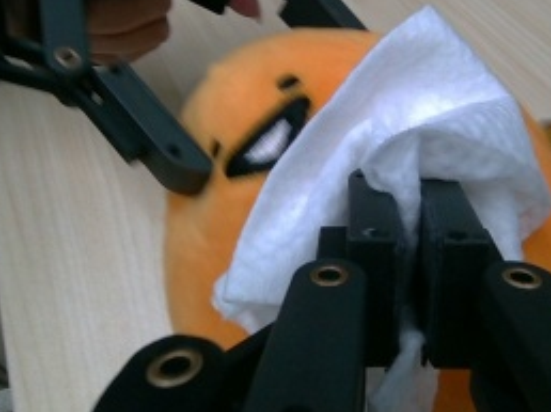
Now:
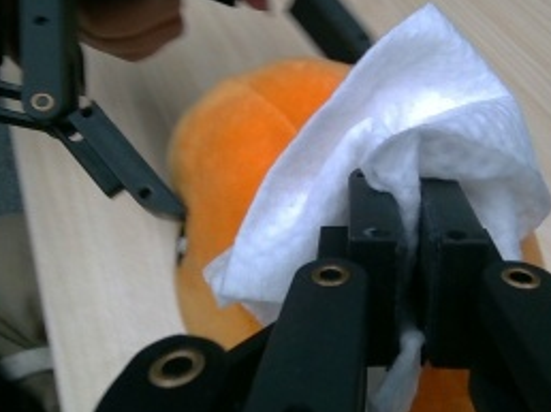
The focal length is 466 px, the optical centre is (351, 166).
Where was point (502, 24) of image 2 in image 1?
[511, 9]
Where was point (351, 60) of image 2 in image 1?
moved
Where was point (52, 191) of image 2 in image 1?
[19, 212]
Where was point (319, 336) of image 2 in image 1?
on the gripper
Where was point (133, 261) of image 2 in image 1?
[107, 289]
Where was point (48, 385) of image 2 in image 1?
out of view
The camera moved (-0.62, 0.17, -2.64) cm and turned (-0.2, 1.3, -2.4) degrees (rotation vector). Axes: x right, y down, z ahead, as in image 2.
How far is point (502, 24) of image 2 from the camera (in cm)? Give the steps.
In image 1: (511, 9)
Lens distortion: small
Corrected for the turn = (511, 9) rotated by (0.2, -1.3, 2.4) degrees = (506, 15)
Disparity in y = 15 - 24 = -9 px, too small to triangulate
Depth by eye: about 33.7 cm
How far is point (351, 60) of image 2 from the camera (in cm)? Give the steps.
In image 1: it moved, so can't triangulate
Depth by eye: about 16.5 cm
